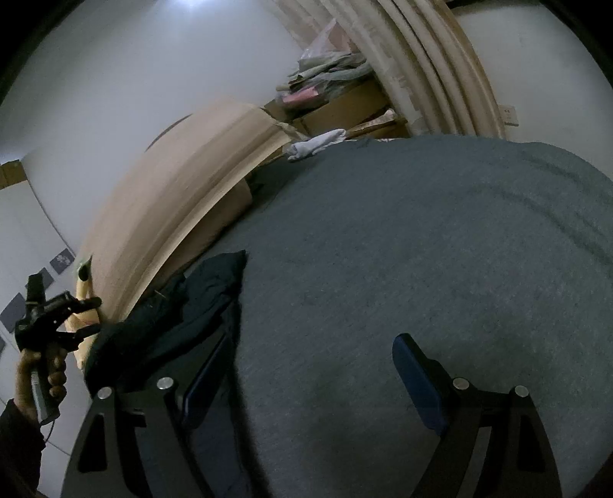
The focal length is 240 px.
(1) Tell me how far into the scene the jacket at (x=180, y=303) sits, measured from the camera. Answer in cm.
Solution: Around 42.1 cm.
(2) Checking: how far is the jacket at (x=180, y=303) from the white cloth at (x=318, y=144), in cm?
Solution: Around 85.8 cm.
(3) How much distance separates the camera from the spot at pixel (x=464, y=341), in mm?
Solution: Around 137 mm.
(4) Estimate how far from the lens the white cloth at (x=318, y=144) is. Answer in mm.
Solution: Around 934 mm.
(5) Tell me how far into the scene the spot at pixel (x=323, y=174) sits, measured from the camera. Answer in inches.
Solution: Around 24.4 in.
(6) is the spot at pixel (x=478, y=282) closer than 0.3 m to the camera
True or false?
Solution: True.
